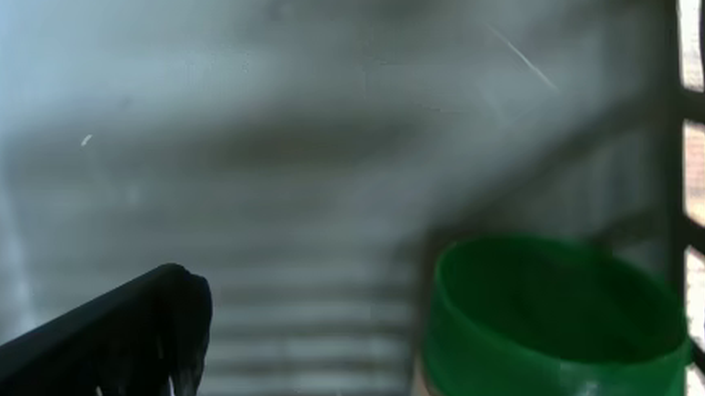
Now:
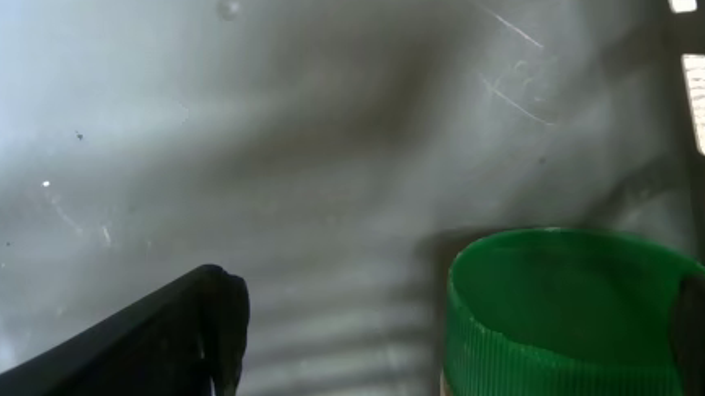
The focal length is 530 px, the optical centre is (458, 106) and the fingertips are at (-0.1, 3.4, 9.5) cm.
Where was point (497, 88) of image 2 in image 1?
[508, 117]
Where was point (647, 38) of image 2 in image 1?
[655, 99]
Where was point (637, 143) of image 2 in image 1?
[630, 192]
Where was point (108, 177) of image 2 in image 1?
[137, 141]
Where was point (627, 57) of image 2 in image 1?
[634, 114]
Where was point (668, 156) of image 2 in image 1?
[657, 210]
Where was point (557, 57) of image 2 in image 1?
[570, 101]
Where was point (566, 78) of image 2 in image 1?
[574, 121]
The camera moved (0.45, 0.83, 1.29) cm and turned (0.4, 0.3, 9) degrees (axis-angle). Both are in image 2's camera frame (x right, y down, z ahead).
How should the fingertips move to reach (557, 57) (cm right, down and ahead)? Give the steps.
Same point in image 1: (570, 101)
Lens distortion: small
Without the rotation = (570, 101) rotated by (-0.4, -0.3, -9) degrees = (565, 87)
Shift in y = 87 - 57 = 30 px
Pixels from centre = 87 - 106 = -19 px
Depth = (focal length · move down - pixels from centre · move ahead) / shift = (530 · 0.83 - (-19) · 1.29) / 30 = (439.9 - (-24.51)) / 30 = 464.41 / 30 = 15.5 cm
Right of the camera = (x - centre x) · depth / focal length = (557 - 458) · 15.5 / 530 = 2.9 cm
Down from the camera = (y - centre y) · depth / focal length = (57 - 106) · 15.5 / 530 = -1.4 cm
From the fingertips = (right, down, depth) - fingertips = (2.9, -1.4, 15.5) - (-0.1, 3.4, 9.5) = (3.0, -4.8, 6.0) cm
Between the fingers? no
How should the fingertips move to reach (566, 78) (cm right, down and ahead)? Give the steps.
Same point in image 1: (574, 121)
Lens distortion: small
Without the rotation = (574, 121) rotated by (-0.4, -0.3, -9) degrees = (572, 107)
Shift in y = 107 - 78 = 29 px
Pixels from centre = 107 - 106 = 1 px
Depth = (focal length · move down - pixels from centre · move ahead) / shift = (530 · 0.83 - 1 · 1.29) / 29 = (439.9 - 1.29) / 29 = 438.61 / 29 = 15.1 cm
Right of the camera = (x - centre x) · depth / focal length = (566 - 458) · 15.1 / 530 = 3.1 cm
Down from the camera = (y - centre y) · depth / focal length = (78 - 106) · 15.1 / 530 = -0.8 cm
From the fingertips = (right, down, depth) - fingertips = (3.1, -0.8, 15.1) - (-0.1, 3.4, 9.5) = (3.2, -4.2, 5.6) cm
Between the fingers? no
